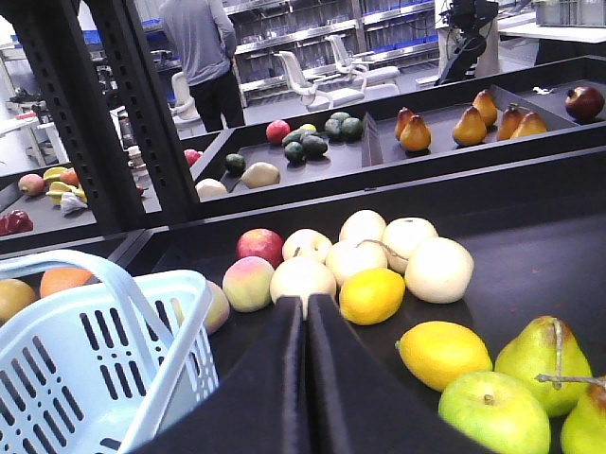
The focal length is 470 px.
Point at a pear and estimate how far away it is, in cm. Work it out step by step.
Position in the image: (470, 131)
Edge pixels: (459, 121), (484, 137)
Apparent span = √((484 − 459)² + (137 − 121)²) = 30 px
Real span ≈ 7.0 cm
Depth = focal length × real span ÷ apparent span = 470 × 7.0 ÷ 30 = 109.7 cm
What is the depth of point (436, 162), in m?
0.88
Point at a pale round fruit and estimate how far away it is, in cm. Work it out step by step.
Position in the image: (440, 265)
Edge pixels: (425, 299), (454, 241)
Apparent span = √((454 − 425)² + (299 − 241)²) = 65 px
Real span ≈ 8.0 cm
Depth = focal length × real span ÷ apparent span = 470 × 8.0 ÷ 65 = 57.8 cm
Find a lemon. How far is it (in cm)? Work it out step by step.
Position in the image: (438, 350)
Edge pixels: (407, 367), (479, 336)
Apparent span = √((479 − 407)² + (367 − 336)²) = 78 px
Real span ≈ 7.4 cm
Depth = focal length × real span ÷ apparent span = 470 × 7.4 ÷ 78 = 44.6 cm
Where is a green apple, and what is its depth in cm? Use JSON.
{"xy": [487, 404], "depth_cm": 35.3}
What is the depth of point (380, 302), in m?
0.55
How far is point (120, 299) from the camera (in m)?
0.30
